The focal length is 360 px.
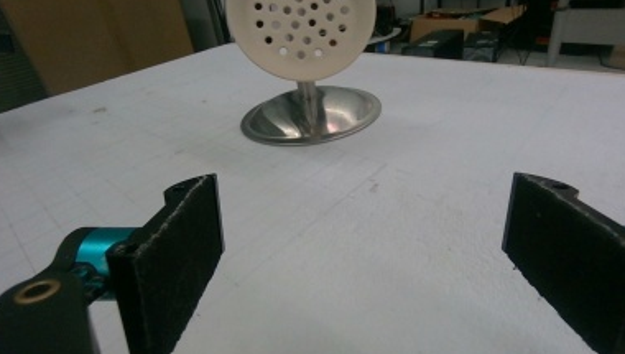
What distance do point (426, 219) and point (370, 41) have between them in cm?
287.7

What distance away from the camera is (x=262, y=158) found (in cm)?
30.8

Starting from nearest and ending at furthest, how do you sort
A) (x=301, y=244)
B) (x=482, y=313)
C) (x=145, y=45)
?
(x=482, y=313) → (x=301, y=244) → (x=145, y=45)

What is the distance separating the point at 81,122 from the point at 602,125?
565 mm

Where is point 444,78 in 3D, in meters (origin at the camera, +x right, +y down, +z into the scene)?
(0.155, -0.115, 0.411)

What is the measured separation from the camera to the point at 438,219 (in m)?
0.209

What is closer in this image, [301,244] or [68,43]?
[301,244]

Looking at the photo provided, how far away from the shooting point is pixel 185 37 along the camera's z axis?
2.037 m

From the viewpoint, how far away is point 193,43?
2480 millimetres

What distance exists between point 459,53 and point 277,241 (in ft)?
6.179

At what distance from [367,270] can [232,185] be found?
13.6 centimetres

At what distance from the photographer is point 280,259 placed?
20.2 centimetres

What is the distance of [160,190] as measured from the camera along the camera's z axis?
0.289 meters

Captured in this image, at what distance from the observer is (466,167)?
0.823 ft

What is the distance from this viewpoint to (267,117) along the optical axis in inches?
14.77

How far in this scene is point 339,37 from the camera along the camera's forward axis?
29.8 centimetres

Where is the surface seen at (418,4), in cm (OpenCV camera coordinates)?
(97.3, -158.0, 322.9)

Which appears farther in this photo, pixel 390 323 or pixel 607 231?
pixel 390 323

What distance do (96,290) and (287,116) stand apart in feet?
1.035

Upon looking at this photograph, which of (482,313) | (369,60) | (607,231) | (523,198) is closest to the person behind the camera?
(607,231)

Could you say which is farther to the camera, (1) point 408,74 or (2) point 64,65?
(2) point 64,65

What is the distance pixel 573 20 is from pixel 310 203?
6.194 feet

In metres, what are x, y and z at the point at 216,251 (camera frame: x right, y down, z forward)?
(-0.025, 0.020, 0.096)
